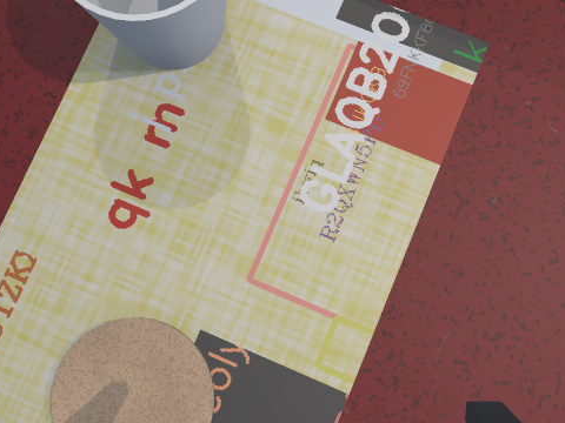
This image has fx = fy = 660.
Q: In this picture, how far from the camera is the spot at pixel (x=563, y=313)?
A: 368 mm
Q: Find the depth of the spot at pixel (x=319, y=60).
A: 391 mm
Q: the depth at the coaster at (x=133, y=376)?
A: 361 mm
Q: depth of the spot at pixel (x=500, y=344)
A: 366 mm
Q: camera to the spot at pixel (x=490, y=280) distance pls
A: 371 mm
